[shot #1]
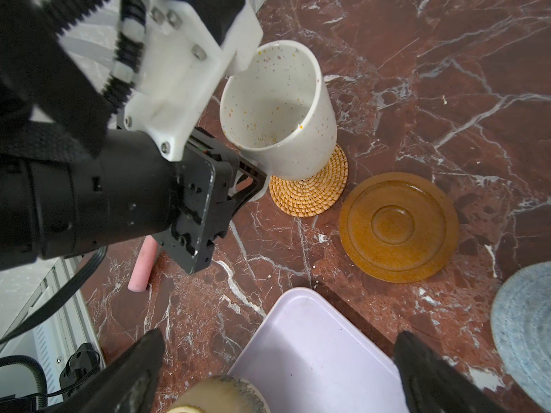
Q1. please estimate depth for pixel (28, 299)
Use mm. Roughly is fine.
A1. 501 mm

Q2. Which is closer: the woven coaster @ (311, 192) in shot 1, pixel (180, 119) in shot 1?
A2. Pixel (180, 119) in shot 1

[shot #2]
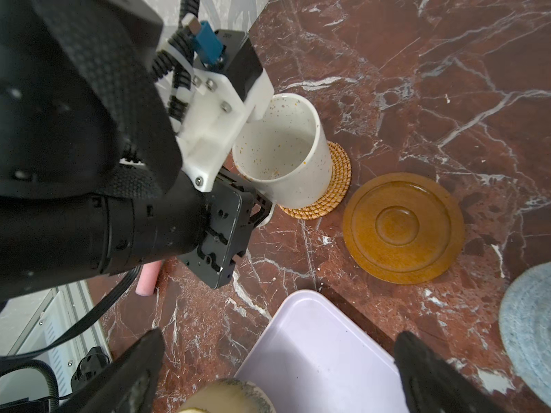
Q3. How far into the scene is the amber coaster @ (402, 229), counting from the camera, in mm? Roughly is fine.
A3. 240 mm

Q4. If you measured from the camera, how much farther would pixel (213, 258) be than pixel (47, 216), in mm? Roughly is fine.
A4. 62 mm

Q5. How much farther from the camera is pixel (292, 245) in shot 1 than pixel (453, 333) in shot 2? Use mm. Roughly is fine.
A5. 87 mm

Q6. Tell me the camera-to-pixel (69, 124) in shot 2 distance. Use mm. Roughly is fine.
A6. 67 mm

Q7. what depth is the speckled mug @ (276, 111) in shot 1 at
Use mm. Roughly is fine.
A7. 254 mm

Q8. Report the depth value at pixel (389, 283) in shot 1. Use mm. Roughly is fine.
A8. 235 mm

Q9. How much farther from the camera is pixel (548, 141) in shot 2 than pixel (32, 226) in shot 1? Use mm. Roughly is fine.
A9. 129 mm

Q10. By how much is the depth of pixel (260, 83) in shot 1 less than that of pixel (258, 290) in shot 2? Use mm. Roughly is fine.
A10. 75 mm

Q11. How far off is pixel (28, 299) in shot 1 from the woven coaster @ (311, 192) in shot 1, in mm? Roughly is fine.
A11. 646 mm

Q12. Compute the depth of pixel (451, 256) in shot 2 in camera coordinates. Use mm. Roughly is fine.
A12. 210 mm

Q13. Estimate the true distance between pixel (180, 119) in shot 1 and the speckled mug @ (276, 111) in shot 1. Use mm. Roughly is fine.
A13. 153 mm

